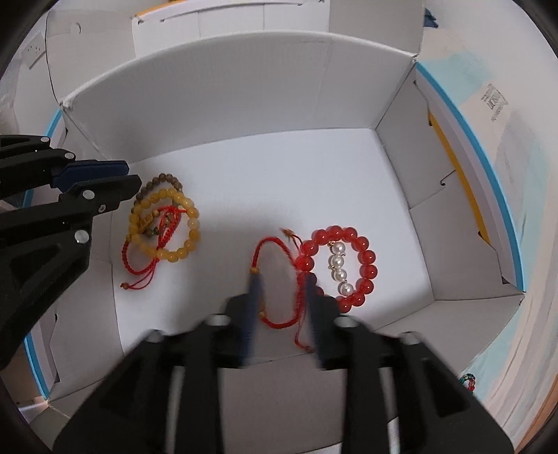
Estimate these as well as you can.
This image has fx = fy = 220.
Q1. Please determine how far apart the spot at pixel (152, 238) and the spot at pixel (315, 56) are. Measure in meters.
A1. 0.217 m

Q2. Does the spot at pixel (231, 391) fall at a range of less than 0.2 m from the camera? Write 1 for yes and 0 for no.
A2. 1

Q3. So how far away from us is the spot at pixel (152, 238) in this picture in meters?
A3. 0.175 m

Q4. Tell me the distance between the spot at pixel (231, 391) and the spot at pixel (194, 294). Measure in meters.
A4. 0.089 m

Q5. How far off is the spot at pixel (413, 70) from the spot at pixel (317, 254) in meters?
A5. 0.209 m

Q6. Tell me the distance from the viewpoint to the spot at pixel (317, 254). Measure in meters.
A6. 0.188 m

